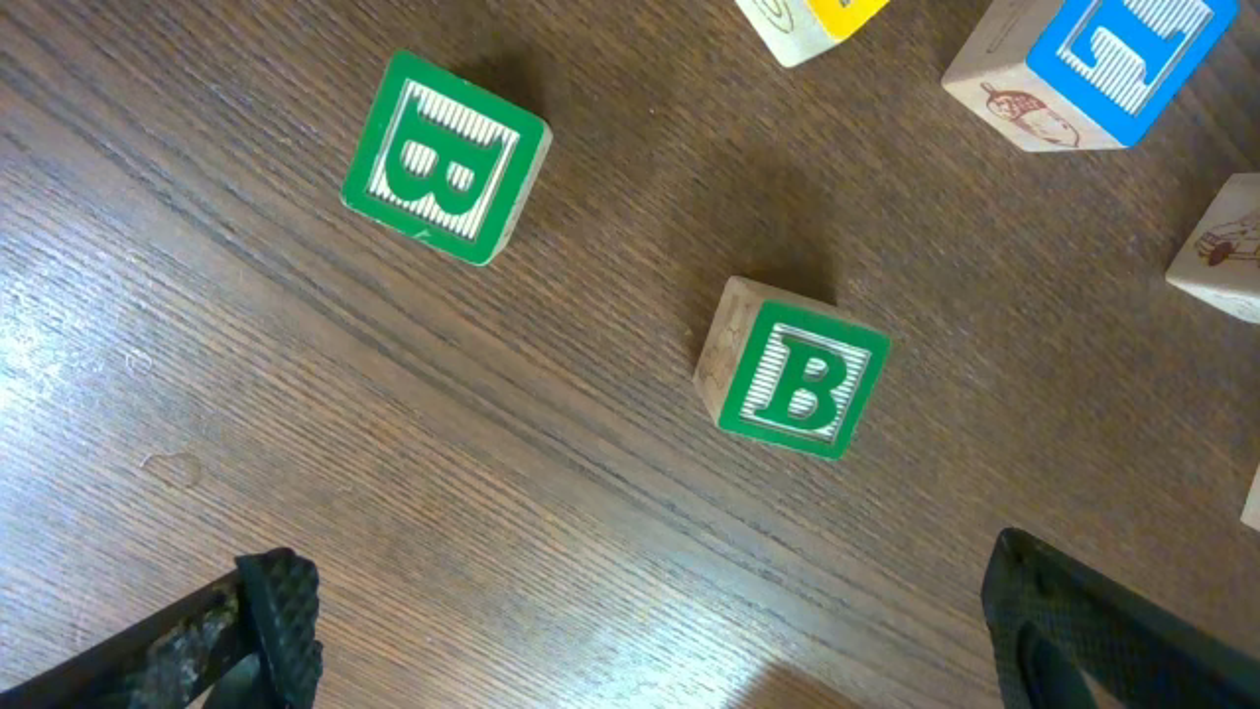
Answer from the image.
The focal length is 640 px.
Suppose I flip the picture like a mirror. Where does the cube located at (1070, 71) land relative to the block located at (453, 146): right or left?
left
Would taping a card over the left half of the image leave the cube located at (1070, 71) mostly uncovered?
yes
